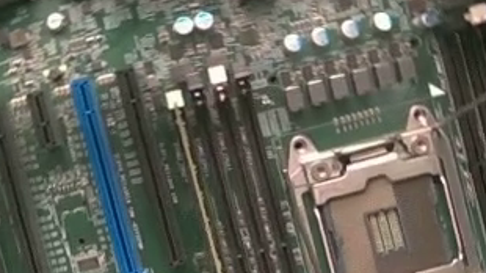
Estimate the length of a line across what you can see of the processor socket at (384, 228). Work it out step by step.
Physical size ~ 7.7 cm
Opposite edges: (304, 250), (466, 207)
Size in pixels = sqrt((466 - 304)**2 + (250 - 207)**2) = 168 px
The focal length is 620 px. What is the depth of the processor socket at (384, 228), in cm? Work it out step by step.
Depth = focal length * physical size / size in pixels = 620 * 7.7 / 168 = 28.4 cm
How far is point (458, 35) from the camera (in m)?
0.280
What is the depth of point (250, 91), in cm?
27.2
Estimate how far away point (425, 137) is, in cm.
27.7
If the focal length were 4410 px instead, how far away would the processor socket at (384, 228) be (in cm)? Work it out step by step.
Depth = focal length * physical size / size in pixels = 4410 * 7.7 / 168 = 202.1 cm
